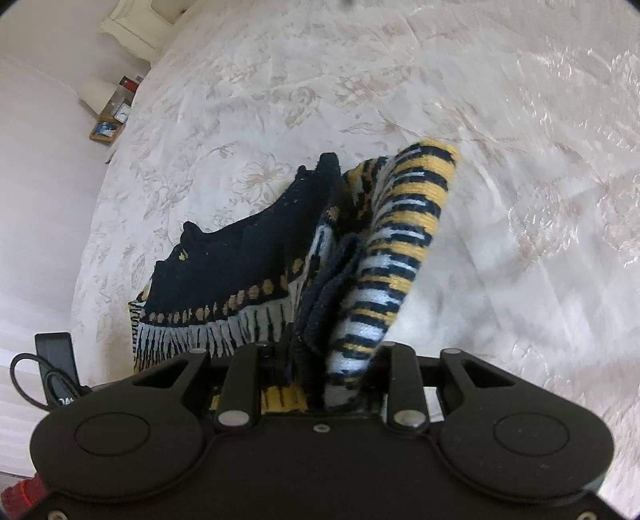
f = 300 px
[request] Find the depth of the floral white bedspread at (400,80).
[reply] 24.1 centimetres
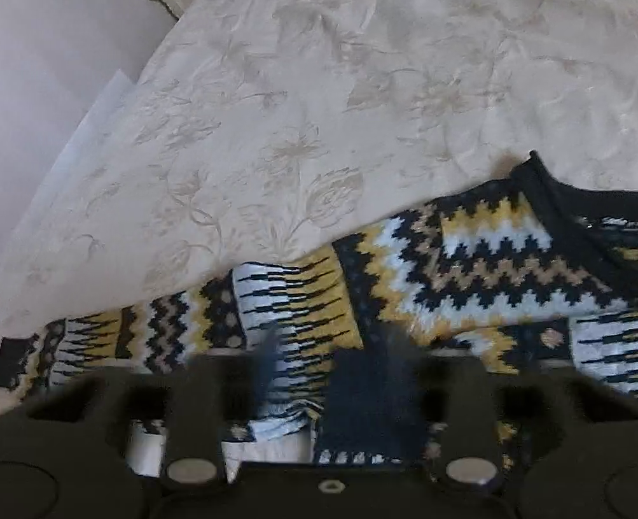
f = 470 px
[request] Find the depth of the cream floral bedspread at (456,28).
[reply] 41.8 centimetres
